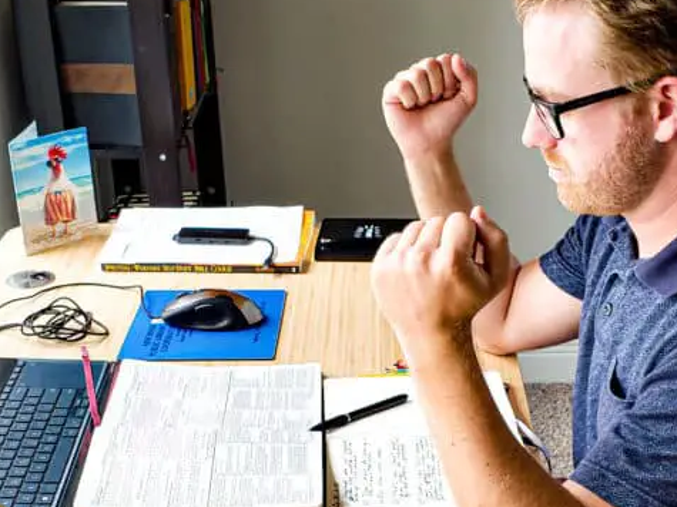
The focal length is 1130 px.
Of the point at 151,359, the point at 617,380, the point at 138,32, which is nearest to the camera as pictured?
the point at 617,380

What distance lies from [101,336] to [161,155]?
0.69 metres

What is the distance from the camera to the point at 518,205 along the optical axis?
9.00 feet

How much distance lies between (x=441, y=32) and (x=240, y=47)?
460 millimetres

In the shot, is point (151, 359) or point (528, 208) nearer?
point (151, 359)

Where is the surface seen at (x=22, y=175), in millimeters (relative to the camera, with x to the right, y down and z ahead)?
(-468, -115, 1676)

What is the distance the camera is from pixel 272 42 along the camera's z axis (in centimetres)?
259

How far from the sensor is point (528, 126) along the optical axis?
1.18m

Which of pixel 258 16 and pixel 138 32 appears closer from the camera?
pixel 138 32

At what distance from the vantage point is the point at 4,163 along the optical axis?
2.18 m

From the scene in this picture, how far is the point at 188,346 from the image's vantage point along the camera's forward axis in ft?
4.75

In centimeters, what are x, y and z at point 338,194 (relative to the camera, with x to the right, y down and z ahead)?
(0, -14, 276)

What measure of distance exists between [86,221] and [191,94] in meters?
0.55

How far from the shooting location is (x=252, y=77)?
8.62 feet

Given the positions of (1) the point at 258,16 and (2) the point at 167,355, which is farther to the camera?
(1) the point at 258,16

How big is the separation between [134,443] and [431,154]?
57 cm

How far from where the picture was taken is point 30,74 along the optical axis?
6.86 ft

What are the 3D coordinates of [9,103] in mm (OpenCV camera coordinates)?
(-635, -290, 2189)

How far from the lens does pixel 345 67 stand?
103 inches

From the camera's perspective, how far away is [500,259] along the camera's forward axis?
3.51 feet

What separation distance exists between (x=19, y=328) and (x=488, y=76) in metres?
1.44

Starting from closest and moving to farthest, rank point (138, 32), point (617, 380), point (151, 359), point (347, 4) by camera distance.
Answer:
point (617, 380)
point (151, 359)
point (138, 32)
point (347, 4)

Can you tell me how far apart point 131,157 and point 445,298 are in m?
1.26
